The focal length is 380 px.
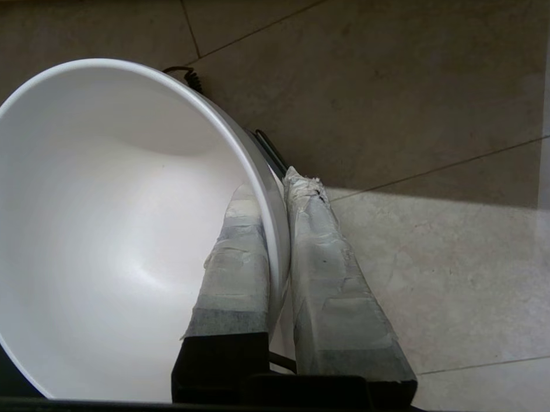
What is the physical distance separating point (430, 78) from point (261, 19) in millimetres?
315

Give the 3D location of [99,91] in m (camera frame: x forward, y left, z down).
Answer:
(0.127, 0.061, -0.040)

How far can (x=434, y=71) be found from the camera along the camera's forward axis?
63.1 centimetres

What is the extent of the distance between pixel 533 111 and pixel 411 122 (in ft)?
0.563

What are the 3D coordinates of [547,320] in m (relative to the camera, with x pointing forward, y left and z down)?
(0.618, -0.425, 0.179)

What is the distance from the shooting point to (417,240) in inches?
25.98

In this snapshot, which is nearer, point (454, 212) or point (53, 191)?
point (53, 191)

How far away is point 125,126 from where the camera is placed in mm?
144

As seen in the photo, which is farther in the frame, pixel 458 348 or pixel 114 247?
pixel 458 348

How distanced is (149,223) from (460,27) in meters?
0.638

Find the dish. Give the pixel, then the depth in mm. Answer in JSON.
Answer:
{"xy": [103, 229], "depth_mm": 160}

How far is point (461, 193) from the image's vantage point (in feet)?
2.084

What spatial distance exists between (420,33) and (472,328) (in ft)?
1.617

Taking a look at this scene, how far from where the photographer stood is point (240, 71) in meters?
0.715

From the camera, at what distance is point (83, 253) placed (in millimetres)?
155

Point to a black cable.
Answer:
(179, 76)

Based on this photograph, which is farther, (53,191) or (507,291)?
(507,291)

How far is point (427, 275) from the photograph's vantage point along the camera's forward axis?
0.660 m

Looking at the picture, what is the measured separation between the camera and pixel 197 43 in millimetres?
728
